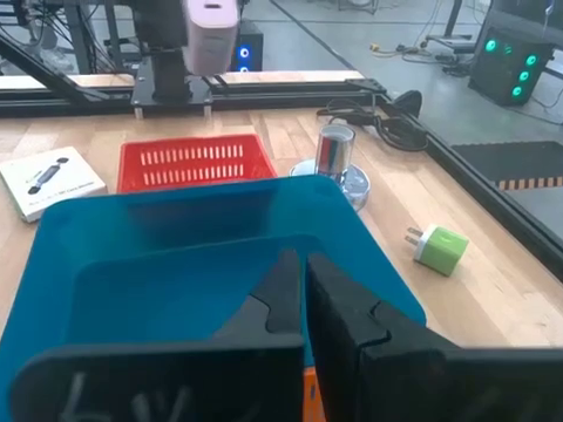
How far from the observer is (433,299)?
1.128ft

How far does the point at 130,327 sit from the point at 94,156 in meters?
0.286

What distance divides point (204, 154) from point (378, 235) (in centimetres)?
21.7

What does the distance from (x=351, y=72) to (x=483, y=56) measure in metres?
3.134

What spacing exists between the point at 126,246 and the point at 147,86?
37.8cm

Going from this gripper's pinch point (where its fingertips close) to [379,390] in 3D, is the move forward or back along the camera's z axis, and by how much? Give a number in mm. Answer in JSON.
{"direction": "back", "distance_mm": 54}

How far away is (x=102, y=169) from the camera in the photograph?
0.472 metres

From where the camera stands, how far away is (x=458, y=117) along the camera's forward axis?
2.880 metres

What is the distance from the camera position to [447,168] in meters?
0.522

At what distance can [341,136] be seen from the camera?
41.9cm

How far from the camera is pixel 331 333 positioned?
7.8 centimetres

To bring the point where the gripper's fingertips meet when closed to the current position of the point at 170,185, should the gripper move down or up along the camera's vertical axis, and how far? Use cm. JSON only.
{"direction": "up", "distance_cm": 4.8}

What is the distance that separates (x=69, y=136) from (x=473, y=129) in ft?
9.178

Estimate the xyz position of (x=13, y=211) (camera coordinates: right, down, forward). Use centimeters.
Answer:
(-28.5, 0.1, 39.8)

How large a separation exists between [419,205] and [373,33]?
170.64 inches

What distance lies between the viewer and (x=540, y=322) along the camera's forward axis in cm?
33.0

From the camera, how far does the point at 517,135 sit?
2703 mm

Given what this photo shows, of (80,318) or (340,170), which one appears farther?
(340,170)

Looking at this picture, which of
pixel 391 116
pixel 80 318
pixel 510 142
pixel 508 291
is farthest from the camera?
pixel 510 142

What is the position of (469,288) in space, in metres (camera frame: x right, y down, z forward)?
(0.176, 0.073, 0.357)

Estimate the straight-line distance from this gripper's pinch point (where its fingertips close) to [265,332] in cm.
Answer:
4.9

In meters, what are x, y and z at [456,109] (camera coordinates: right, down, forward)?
(1.381, -0.800, 3.004)

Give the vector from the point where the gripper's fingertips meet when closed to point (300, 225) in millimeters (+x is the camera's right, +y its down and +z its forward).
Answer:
(11, -3, 286)

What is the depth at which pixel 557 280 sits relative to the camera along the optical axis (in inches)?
14.64

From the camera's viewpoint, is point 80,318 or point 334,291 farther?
point 80,318

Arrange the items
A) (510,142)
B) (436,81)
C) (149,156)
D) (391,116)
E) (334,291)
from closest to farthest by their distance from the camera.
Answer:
(334,291) → (149,156) → (391,116) → (510,142) → (436,81)
